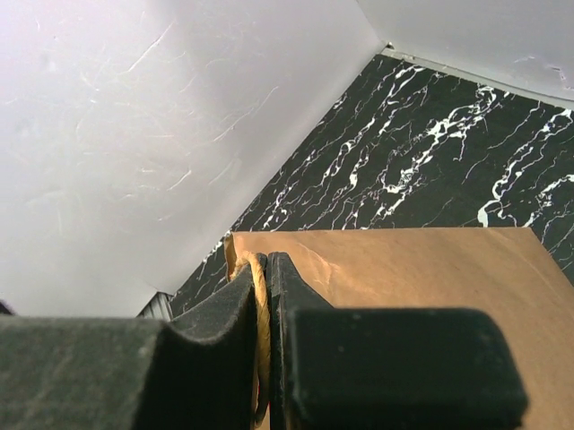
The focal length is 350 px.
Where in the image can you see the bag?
[421, 269]

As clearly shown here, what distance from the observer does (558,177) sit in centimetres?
41.8

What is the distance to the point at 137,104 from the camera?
0.583 metres

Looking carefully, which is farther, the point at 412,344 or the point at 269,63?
the point at 269,63

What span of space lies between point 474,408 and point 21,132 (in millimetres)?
671

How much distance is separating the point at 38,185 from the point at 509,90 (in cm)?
75.2

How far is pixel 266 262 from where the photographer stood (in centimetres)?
13.0

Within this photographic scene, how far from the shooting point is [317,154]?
2.277ft

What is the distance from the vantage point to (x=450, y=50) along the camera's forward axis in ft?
1.864

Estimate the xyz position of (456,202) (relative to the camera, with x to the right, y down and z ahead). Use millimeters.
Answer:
(233, -22, 483)

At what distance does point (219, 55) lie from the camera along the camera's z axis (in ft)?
1.965

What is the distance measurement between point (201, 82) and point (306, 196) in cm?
27.4

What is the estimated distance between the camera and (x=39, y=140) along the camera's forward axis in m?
0.547

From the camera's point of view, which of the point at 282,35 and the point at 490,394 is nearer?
the point at 490,394

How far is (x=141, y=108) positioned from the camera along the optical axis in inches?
23.21

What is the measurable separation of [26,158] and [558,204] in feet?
2.457

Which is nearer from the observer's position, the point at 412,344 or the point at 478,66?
the point at 412,344

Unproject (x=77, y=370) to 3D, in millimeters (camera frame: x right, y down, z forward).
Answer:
(-18, 13, 31)
